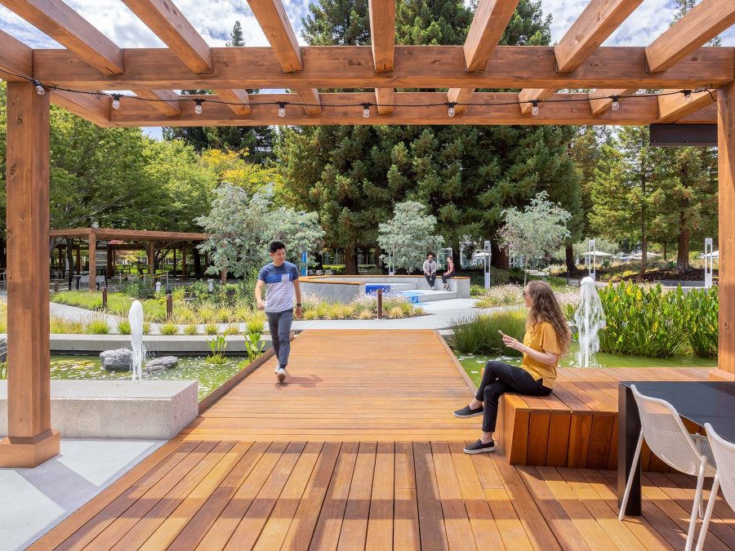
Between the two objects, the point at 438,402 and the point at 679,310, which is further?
the point at 679,310

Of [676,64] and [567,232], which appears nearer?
[676,64]

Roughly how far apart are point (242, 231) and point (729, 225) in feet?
43.0

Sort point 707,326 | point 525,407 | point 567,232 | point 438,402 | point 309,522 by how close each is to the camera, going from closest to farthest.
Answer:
1. point 309,522
2. point 525,407
3. point 438,402
4. point 707,326
5. point 567,232

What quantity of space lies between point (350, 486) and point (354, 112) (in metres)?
3.18

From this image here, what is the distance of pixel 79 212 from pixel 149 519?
2345 cm

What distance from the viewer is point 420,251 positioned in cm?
2066

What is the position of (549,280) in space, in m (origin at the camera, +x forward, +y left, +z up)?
(24.70, -9.29, -0.25)

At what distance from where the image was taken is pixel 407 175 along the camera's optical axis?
2315 cm

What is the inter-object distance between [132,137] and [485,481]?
24359 millimetres

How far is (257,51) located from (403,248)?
17087mm

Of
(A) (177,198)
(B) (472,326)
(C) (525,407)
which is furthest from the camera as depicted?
(A) (177,198)

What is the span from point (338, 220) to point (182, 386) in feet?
63.5

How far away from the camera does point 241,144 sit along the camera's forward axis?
37.9m

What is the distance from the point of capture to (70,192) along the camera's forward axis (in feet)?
69.8

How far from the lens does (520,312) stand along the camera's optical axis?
9392 mm

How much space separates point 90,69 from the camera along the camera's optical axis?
3526 millimetres

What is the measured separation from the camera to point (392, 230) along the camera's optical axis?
68.2 feet

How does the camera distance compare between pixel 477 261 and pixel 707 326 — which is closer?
pixel 707 326

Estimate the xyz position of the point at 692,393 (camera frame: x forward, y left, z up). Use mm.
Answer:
(2442, -1663, -603)

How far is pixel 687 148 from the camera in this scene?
82.5 feet

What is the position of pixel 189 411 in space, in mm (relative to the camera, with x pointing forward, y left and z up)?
(4146, 1459, -1119)

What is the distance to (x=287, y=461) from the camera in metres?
3.33
